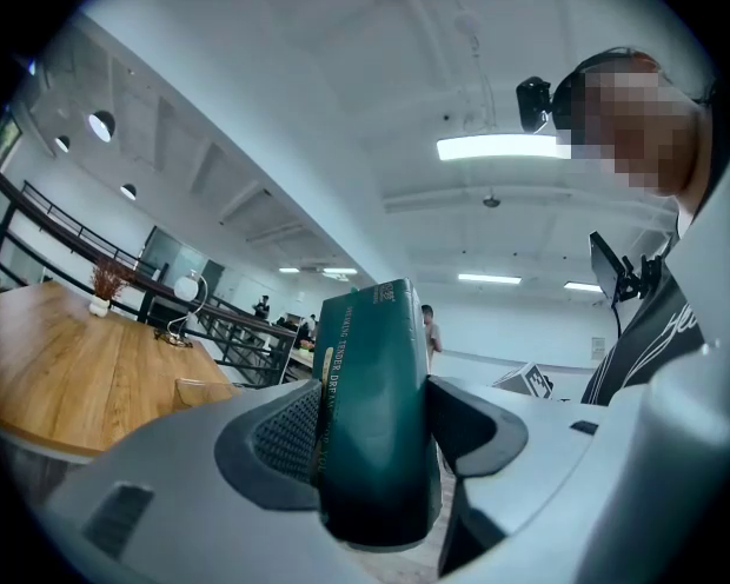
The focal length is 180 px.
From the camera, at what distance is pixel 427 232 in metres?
3.48

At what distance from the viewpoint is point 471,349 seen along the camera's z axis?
155.81 inches

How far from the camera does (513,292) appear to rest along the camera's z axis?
12.658 feet

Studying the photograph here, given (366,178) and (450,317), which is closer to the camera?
(366,178)

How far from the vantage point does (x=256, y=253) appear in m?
7.03

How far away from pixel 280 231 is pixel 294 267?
1.92 metres

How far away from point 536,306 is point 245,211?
8.68 metres

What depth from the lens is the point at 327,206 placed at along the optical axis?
6.763 ft

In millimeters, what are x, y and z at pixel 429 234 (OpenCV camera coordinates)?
(1348, -1209, 3524)

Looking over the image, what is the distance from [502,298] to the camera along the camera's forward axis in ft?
13.04

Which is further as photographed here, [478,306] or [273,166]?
[478,306]

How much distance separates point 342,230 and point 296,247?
13.550 feet

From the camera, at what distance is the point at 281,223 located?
191.88 inches

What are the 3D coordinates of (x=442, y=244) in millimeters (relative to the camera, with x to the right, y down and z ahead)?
(1691, -1053, 3649)

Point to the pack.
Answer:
[369,354]

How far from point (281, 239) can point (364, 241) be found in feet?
13.14

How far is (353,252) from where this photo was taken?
2547mm
